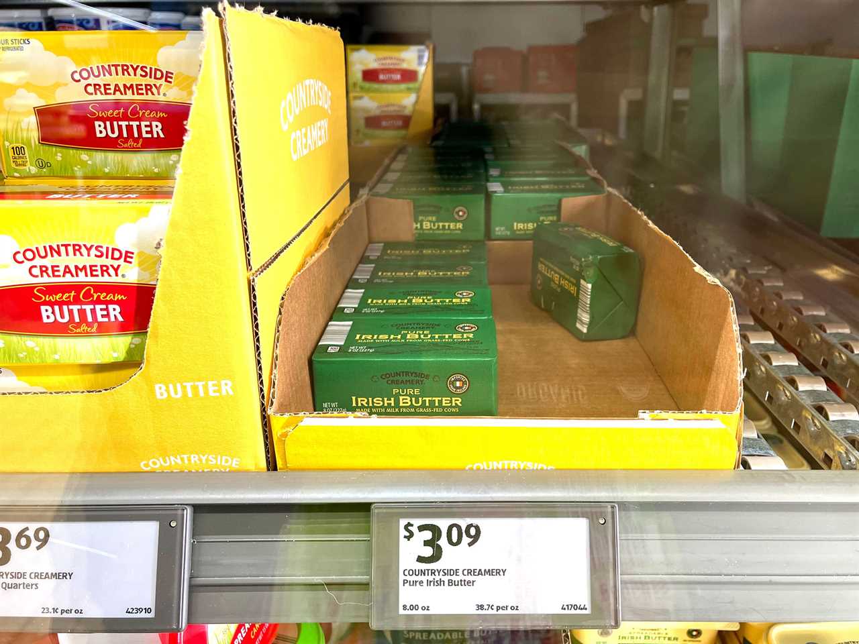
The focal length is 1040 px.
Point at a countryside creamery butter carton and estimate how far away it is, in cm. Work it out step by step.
Position in the image: (407, 367)
Edge pixels: (313, 367), (496, 365)
Apparent span = √((496 − 313)² + (367 − 365)²) = 183 px
Actual span ≈ 10.9 cm
Depth = focal length × actual span / apparent span = 1040 × 10.9 / 183 = 61.9 cm
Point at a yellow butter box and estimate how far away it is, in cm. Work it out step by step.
Position in the image: (386, 67)
Edge pixels: (347, 70), (426, 65)
Apparent span = √((426 − 347)² + (70 − 65)²) = 79 px
Actual span ≈ 9.8 cm
Depth = focal length × actual span / apparent span = 1040 × 9.8 / 79 = 129.0 cm
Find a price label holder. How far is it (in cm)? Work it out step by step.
Position in the image: (494, 565)
Edge pixels: (372, 565), (616, 565)
Apparent span = 616 − 372 = 244 px
Actual span ≈ 12.4 cm
Depth = focal length × actual span / apparent span = 1040 × 12.4 / 244 = 52.9 cm
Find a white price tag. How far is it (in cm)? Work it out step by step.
Position in the image: (494, 565)
Edge pixels: (400, 567), (589, 565)
Apparent span = √((589 − 400)² + (567 − 565)²) = 189 px
Actual span ≈ 9.6 cm
Depth = focal length × actual span / apparent span = 1040 × 9.6 / 189 = 52.8 cm
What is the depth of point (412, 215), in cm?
90.9
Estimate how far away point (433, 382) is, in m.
0.610
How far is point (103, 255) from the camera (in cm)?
54.4
